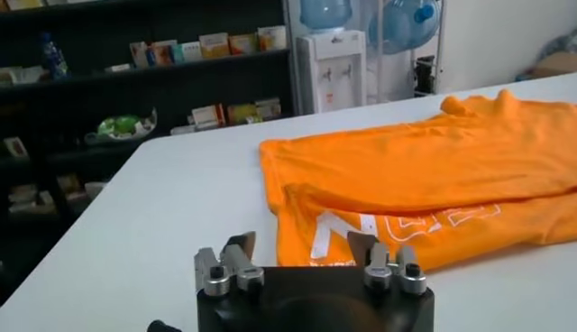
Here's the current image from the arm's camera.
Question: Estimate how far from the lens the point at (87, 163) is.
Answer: The point at (87, 163) sits about 74.1 in away.

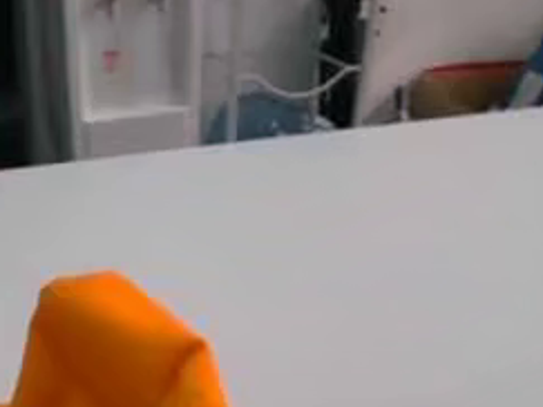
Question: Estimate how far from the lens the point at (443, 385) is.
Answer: The point at (443, 385) sits about 16.0 in away.

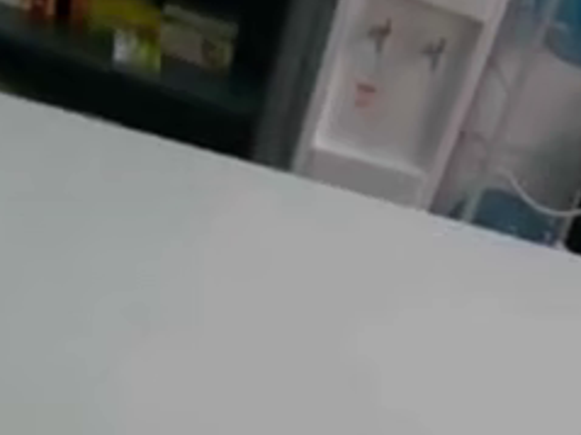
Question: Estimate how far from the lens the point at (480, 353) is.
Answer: The point at (480, 353) sits about 18.8 in away.

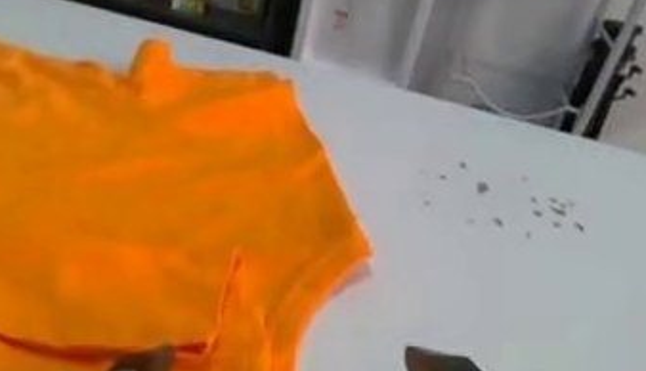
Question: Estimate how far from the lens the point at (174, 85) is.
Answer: The point at (174, 85) sits about 19.3 in away.

